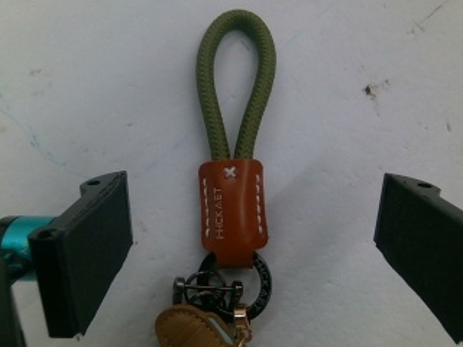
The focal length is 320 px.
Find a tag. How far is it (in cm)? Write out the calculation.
Location: (235, 226)
Edge pixels: (231, 161), (235, 266)
Apparent span = √((235 − 231)² + (266 − 161)²) = 105 px
Real span ≈ 3.8 cm
Depth = focal length × real span ÷ apparent span = 320 × 3.8 ÷ 105 = 11.6 cm
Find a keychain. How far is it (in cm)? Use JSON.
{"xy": [191, 323], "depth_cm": 10.9}
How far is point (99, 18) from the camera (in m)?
0.13
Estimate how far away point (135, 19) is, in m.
0.14
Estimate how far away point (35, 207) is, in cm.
12.1
